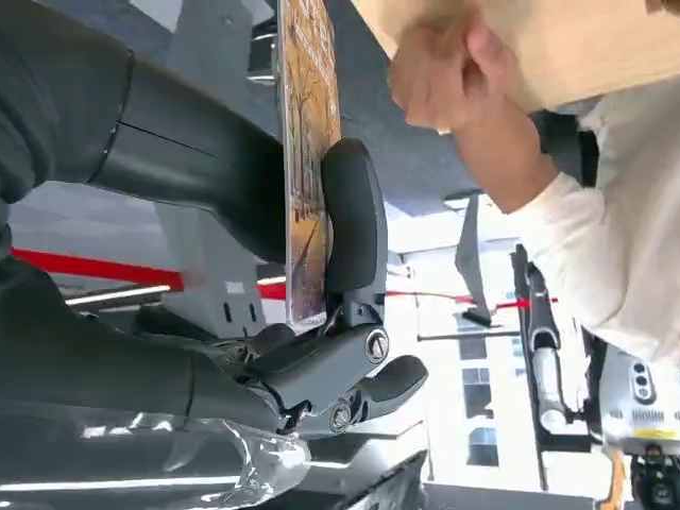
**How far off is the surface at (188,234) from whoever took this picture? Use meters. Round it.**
1.11 meters

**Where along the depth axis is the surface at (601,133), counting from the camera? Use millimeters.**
831 millimeters

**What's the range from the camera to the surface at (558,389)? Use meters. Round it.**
1.70 meters

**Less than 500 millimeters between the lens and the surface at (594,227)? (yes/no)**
no

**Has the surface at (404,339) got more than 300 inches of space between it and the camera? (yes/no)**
no

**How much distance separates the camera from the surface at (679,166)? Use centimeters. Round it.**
73 centimeters

